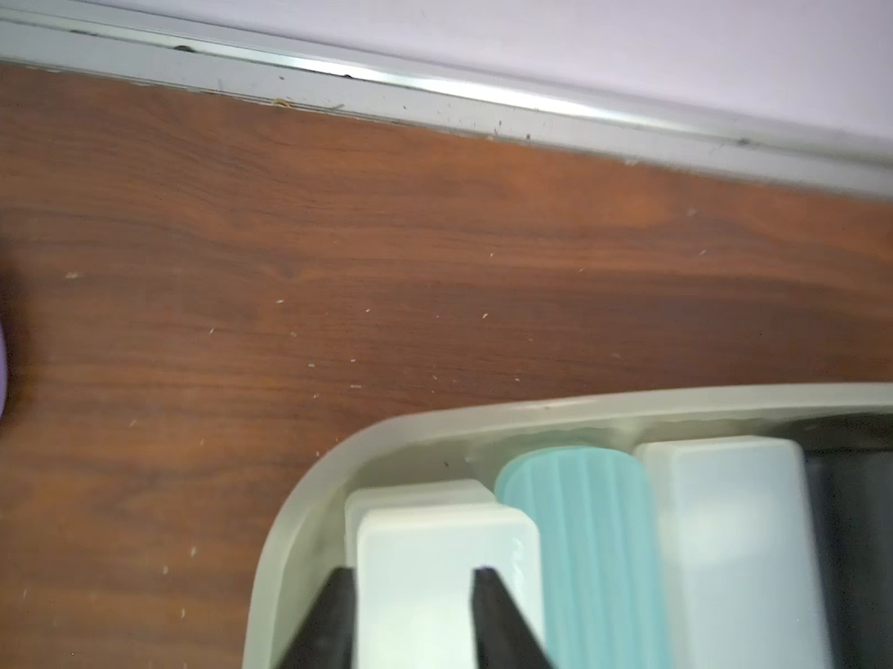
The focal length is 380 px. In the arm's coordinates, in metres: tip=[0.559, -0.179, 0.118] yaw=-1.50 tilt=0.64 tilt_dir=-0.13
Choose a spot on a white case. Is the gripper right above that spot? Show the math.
White case: at (456, 539)
Going straight down, the gripper lands at: (394, 516)
Gap right in the picture ~ 0.023 m
Gap up in the picture ~ -0.009 m
Picture right, in the arm's axes = (cos(yaw), sin(yaw)) = (cos(-1.50), sin(-1.50)) = (0.071, -0.997)
Picture up, in the arm's axes = (-sin(yaw), cos(yaw)) = (0.997, 0.071)
Move = gap right * picture right + gap up * picture up = 0.023 * (0.071, -0.997) + (-0.009) * (0.997, 0.071) = (-0.007, -0.024) m
Target = tip + move = (0.559, -0.179) + (-0.007, -0.024) = (0.552, -0.203) m
Length of the move = sqrt((-0.007)**2 + (-0.024)**2) = 0.025 m
Lined up (within 0.02 m)? 0.025 >= 0.02, so no
